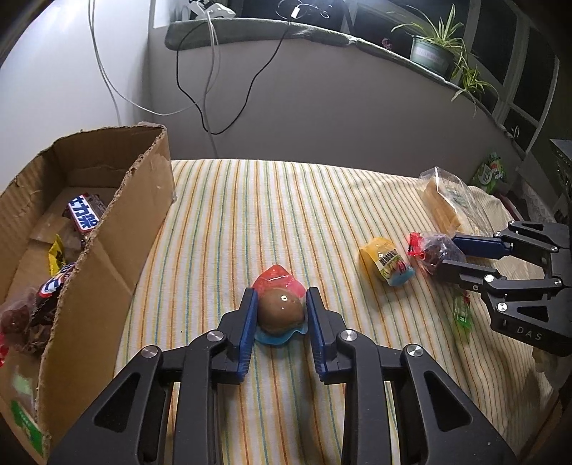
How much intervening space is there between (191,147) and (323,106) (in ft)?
1.17

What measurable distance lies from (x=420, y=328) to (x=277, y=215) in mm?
141

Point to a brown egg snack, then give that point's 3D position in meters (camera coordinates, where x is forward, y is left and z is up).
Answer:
[281, 311], at (0.108, 0.000, -0.038)

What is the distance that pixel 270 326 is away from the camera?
0.11 metres

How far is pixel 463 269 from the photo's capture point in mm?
120

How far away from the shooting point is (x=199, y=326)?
11.0 centimetres

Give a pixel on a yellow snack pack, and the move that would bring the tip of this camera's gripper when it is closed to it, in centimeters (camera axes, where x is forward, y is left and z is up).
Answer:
(386, 263), offset (0.6, -7.1, 1.7)

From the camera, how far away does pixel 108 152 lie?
0.14 meters

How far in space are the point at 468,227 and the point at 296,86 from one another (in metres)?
0.46

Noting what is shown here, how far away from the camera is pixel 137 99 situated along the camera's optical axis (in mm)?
338

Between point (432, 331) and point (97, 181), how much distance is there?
32.2 cm

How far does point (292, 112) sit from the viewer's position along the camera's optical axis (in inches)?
18.82

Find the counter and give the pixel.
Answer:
[286,215]

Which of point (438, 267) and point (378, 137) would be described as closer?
point (438, 267)

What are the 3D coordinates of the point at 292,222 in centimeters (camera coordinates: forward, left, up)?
(17.1, -0.9, 1.1)

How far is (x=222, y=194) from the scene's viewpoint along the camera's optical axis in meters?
0.18

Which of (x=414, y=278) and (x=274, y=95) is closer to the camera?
(x=414, y=278)

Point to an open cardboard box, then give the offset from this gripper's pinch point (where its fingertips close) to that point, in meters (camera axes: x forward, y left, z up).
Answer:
[143, 215], offset (-0.016, 0.083, 0.048)

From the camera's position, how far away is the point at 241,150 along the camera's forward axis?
545mm

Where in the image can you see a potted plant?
(431, 54)

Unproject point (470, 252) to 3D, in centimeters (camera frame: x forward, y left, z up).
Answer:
(14.0, -16.6, -1.4)

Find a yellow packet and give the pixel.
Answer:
(57, 252)

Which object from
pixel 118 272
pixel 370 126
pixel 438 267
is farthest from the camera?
pixel 370 126
